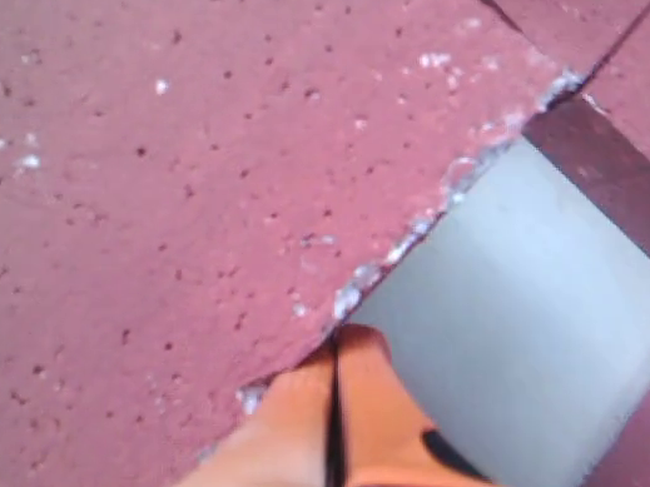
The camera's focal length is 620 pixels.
- The brick at x=155, y=147 is how far from the camera?
- Around 10.5 cm.
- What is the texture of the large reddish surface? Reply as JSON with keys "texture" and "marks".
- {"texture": "pitted", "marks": ["small dark holes", "whitish flecks"]}
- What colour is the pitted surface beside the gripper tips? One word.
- Red
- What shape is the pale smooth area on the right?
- It looks roughly rectangular, with straight edges set at an angle.
